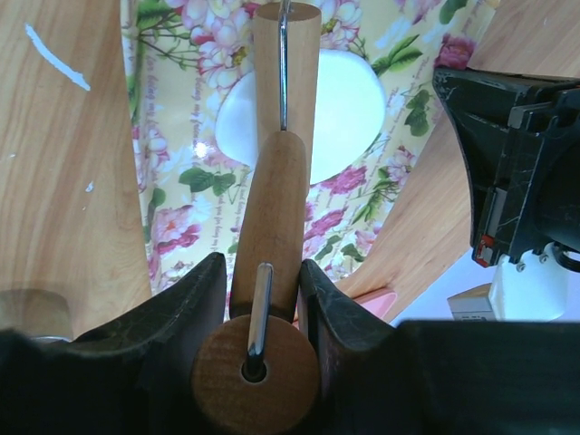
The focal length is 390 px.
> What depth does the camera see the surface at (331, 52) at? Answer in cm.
21.3 cm, roughly.
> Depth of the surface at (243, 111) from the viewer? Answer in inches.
8.3 in from the camera.
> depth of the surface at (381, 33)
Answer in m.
Approximately 0.222 m.
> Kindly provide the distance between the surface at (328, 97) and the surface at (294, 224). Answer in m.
Approximately 0.117 m.
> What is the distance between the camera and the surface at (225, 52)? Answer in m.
Approximately 0.186 m.
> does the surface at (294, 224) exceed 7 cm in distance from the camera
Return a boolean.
True
